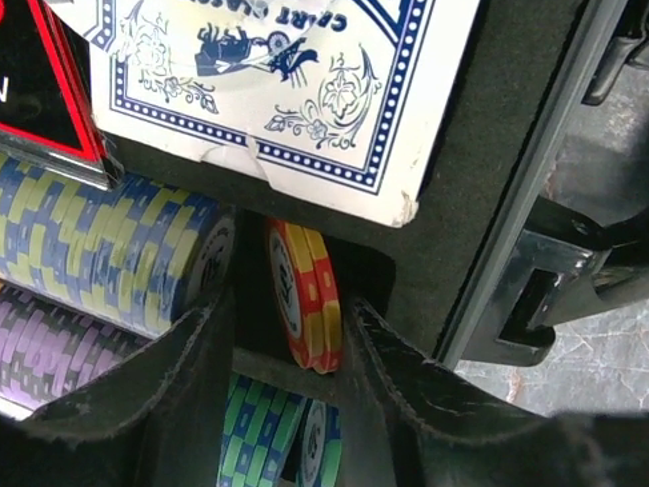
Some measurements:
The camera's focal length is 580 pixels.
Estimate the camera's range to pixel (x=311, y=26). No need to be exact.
4 inches.
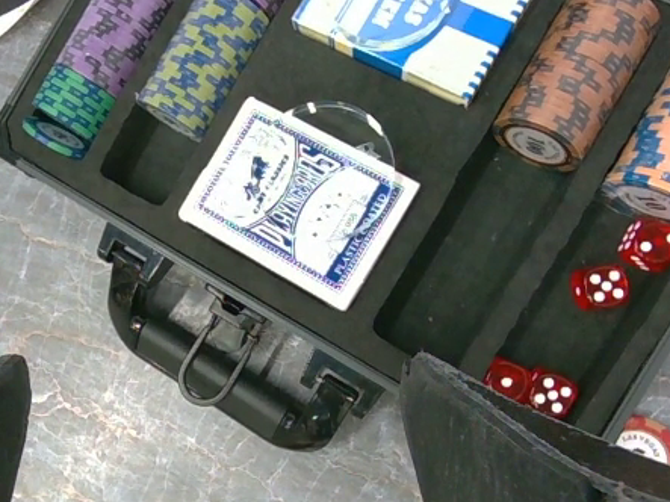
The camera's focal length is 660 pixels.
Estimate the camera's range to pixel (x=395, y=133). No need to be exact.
12 inches.
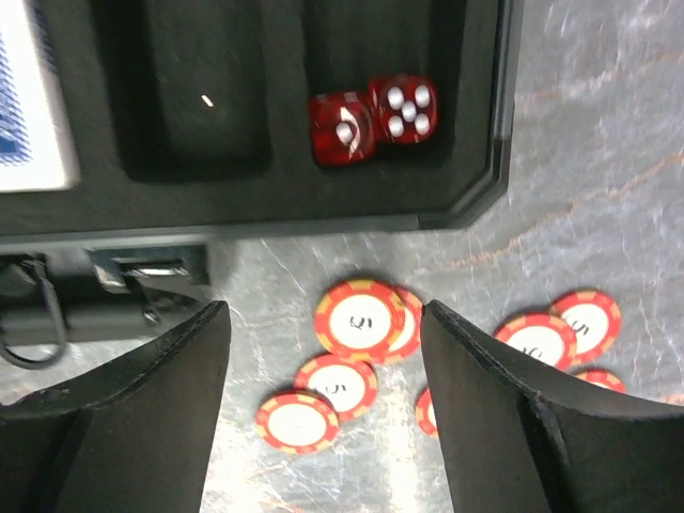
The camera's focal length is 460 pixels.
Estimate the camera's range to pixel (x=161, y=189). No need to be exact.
5 inches.
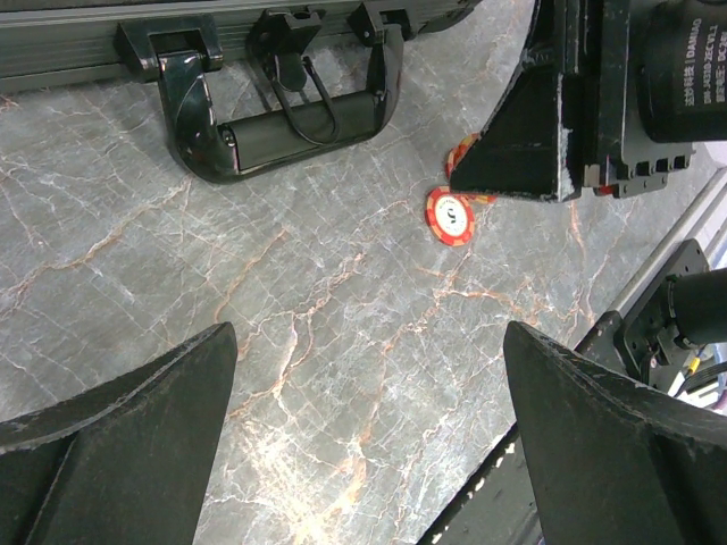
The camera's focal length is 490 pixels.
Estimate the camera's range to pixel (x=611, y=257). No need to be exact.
16 inches.
